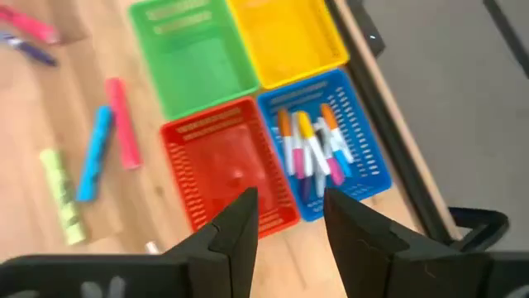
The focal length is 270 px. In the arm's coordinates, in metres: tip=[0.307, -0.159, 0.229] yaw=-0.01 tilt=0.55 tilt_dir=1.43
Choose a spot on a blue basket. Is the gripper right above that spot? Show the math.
Blue basket: at (327, 88)
Where the gripper would land: (258, 199)
Offset right in the picture ≈ 0.088 m
Offset up in the picture ≈ 0.144 m
Picture right, in the arm's axes = (cos(yaw), sin(yaw)) = (cos(-0.01), sin(-0.01)) = (1.000, -0.010)
Picture up, in the arm's axes = (-sin(yaw), cos(yaw)) = (0.010, 1.000)
Move = offset right × picture right + offset up × picture up = 0.088 × (1.000, -0.010) + 0.144 × (0.010, 1.000) = (0.089, 0.143) m
New position = tip + move = (0.307, -0.159) + (0.089, 0.143) = (0.396, -0.016) m
Distance to move = √(0.089² + 0.143²) = 0.168 m
Lined up (within 0.02 m)? 0.168 ≥ 0.02, so no
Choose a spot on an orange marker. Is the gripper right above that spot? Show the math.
Orange marker: at (327, 112)
Where the gripper would land: (258, 199)
Offset right in the picture ≈ 0.091 m
Offset up in the picture ≈ 0.115 m
Picture right, in the arm's axes = (cos(yaw), sin(yaw)) = (cos(-0.01), sin(-0.01)) = (1.000, -0.010)
Picture up, in the arm's axes = (-sin(yaw), cos(yaw)) = (0.010, 1.000)
Move = offset right × picture right + offset up × picture up = 0.091 × (1.000, -0.010) + 0.115 × (0.010, 1.000) = (0.092, 0.114) m
New position = tip + move = (0.307, -0.159) + (0.092, 0.114) = (0.399, -0.045) m
Distance to move = √(0.092² + 0.114²) = 0.146 m
Lined up (within 0.02 m)? 0.146 ≥ 0.02, so no
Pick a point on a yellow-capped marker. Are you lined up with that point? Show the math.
Yellow-capped marker: at (303, 119)
Where the gripper would land: (258, 199)
Offset right in the picture ≈ 0.055 m
Offset up in the picture ≈ 0.100 m
Picture right, in the arm's axes = (cos(yaw), sin(yaw)) = (cos(-0.01), sin(-0.01)) = (1.000, -0.010)
Picture up, in the arm's axes = (-sin(yaw), cos(yaw)) = (0.010, 1.000)
Move = offset right × picture right + offset up × picture up = 0.055 × (1.000, -0.010) + 0.100 × (0.010, 1.000) = (0.056, 0.099) m
New position = tip + move = (0.307, -0.159) + (0.056, 0.099) = (0.363, -0.060) m
Distance to move = √(0.056² + 0.099²) = 0.114 m
Lined up (within 0.02 m)? 0.114 ≥ 0.02, so no
